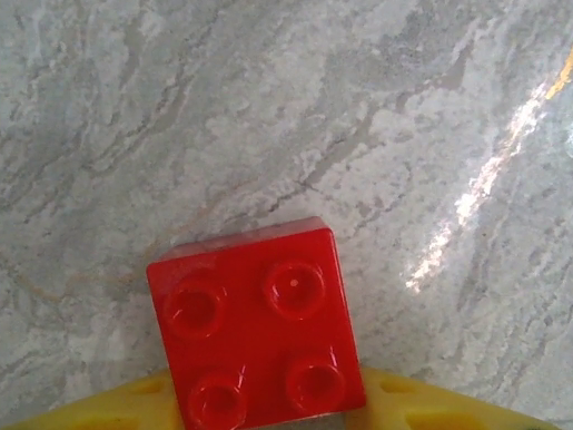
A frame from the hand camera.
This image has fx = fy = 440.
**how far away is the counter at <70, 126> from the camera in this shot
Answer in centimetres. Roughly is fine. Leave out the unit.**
9

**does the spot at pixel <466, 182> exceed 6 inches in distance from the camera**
No.

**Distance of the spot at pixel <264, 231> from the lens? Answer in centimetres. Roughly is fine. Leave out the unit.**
8

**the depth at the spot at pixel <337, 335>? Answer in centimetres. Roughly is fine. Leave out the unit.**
7

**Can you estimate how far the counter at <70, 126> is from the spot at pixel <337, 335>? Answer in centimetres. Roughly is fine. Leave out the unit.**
7

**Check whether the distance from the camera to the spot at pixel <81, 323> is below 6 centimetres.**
No.

